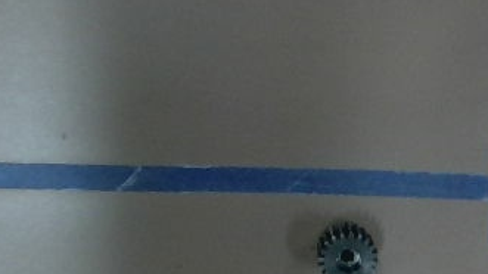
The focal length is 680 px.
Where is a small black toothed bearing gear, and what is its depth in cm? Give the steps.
Position in the image: (347, 257)
Edges: (317, 254), (376, 254)
Apparent size = 376 - 317 = 59 px
Real size: about 2.2 cm
Depth = focal length * real size / apparent size = 680 * 2.2 / 59 = 25.4 cm
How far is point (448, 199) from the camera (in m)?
0.25
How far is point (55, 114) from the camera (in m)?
0.25
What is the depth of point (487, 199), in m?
0.25
